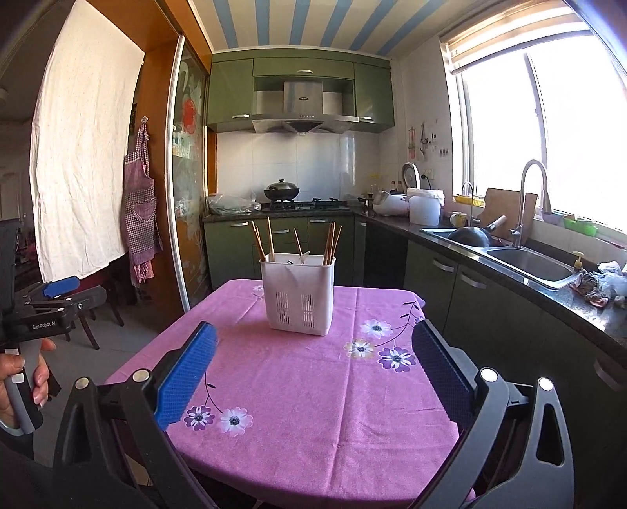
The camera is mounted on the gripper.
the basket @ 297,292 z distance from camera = 47 centimetres
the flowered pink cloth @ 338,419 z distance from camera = 29 centimetres
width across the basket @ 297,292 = 14 centimetres
